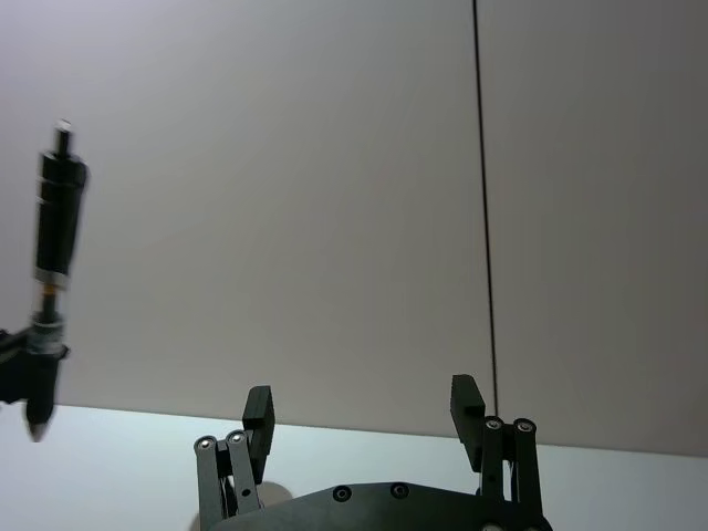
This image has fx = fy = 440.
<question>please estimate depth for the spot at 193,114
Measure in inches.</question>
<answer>22.2 inches</answer>
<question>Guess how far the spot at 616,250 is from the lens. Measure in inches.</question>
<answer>17.8 inches</answer>
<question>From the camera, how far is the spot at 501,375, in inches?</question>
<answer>21.2 inches</answer>
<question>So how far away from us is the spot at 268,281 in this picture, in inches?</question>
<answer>23.9 inches</answer>
